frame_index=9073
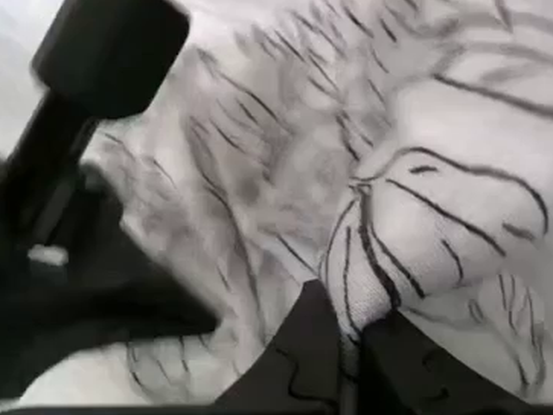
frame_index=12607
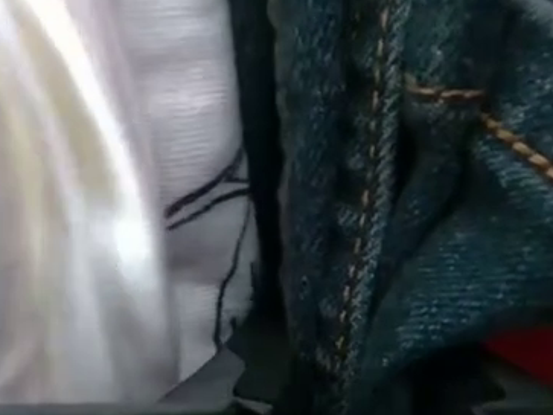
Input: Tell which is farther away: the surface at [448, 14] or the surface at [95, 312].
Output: The surface at [95, 312].
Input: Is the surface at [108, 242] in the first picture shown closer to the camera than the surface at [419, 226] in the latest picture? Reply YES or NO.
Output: NO.
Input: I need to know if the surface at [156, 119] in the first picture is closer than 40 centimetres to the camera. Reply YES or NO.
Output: YES.
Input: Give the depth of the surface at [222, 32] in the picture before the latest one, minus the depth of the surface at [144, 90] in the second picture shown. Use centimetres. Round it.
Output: 15 centimetres.
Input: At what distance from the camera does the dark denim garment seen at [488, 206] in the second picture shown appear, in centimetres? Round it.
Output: Approx. 7 centimetres.
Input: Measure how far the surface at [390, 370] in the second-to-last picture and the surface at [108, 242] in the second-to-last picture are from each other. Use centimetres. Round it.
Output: Approx. 12 centimetres.
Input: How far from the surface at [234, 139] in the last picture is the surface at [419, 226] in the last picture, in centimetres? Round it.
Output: Approx. 4 centimetres.
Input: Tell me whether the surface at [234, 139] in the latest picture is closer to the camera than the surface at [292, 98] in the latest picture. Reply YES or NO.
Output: NO.
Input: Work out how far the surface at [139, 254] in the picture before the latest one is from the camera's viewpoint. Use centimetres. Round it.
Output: Approx. 17 centimetres.
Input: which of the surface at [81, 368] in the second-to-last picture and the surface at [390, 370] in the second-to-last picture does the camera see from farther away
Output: The surface at [81, 368] in the second-to-last picture.
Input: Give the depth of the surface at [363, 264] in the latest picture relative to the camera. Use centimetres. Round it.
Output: Approx. 7 centimetres.
